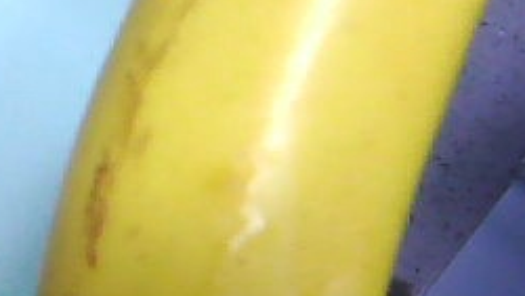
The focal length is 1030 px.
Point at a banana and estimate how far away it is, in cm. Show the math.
Location: (278, 80)
Opposite edges: (73, 158), (399, 240)
Size in pixels = √((399 - 73)² + (240 - 158)²) = 336 px
True size ≈ 3.6 cm
Depth = focal length × true size / size in pixels = 1030 × 3.6 / 336 = 11.0 cm
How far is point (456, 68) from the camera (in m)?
0.114
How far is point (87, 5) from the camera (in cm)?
33.7
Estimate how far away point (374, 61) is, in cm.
10.5
